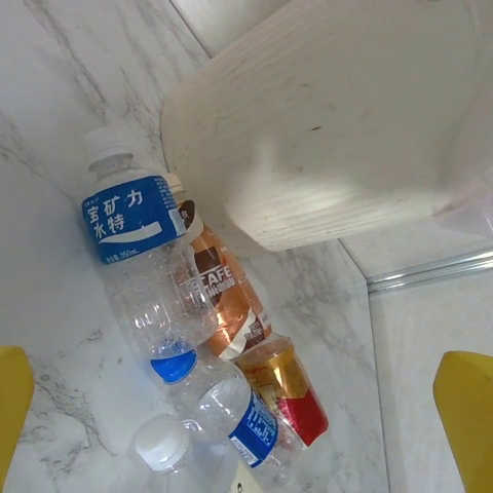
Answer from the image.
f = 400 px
Scanning this image left to right, as in English, would you reach the blue label at (133, 218) after or before the centre?
before
Does the blue label at (133, 218) come before or after the image centre in a left-to-right scan?
before
